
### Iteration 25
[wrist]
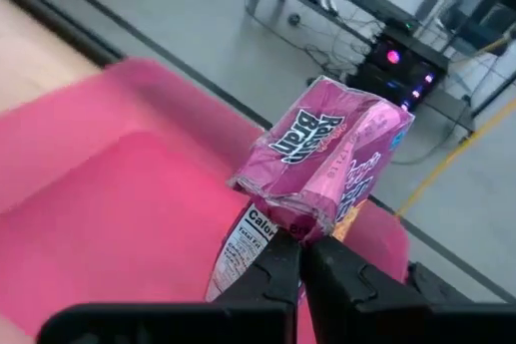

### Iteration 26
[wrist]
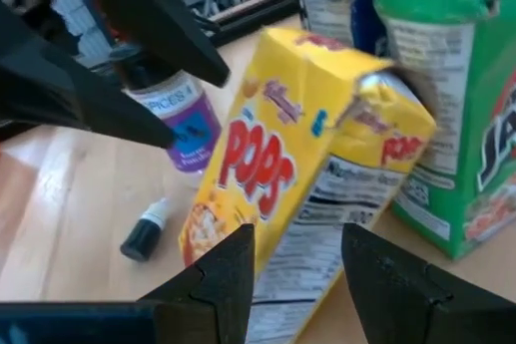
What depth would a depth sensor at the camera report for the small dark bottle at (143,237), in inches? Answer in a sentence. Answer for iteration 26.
The small dark bottle at (143,237) sits about 8.5 inches away.
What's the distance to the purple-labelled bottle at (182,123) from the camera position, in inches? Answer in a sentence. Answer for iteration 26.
The depth is 8.4 inches.
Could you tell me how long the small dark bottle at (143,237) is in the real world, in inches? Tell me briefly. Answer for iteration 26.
Probably 2.0 inches.
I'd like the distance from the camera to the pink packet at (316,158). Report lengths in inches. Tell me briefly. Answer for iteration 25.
Looks like 3.9 inches.
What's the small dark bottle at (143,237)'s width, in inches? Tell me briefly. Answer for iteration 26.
0.8 inches wide.
